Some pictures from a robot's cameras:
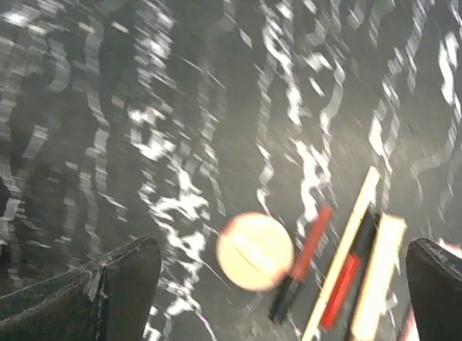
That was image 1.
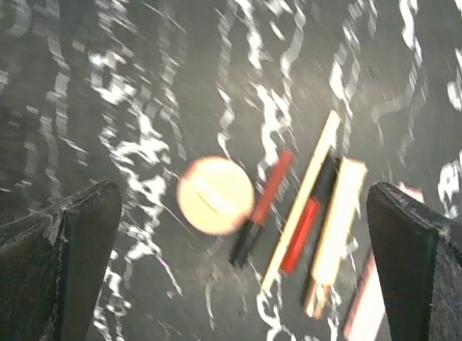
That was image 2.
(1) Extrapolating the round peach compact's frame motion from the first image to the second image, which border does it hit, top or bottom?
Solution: top
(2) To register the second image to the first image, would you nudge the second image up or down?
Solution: down
